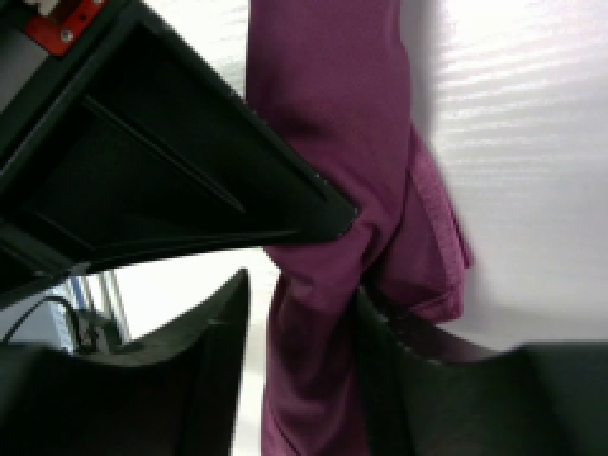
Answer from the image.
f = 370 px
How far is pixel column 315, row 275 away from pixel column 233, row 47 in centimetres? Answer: 10.2
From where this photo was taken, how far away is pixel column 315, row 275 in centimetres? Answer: 11.7
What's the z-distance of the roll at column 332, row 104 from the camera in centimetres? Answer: 11.0
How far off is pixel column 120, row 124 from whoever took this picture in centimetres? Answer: 9.1
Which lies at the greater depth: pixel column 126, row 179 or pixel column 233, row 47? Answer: pixel column 233, row 47
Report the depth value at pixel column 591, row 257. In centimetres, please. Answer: 10.4
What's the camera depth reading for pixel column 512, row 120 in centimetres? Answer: 10.5
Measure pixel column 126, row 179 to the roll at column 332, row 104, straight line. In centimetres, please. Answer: 6.1
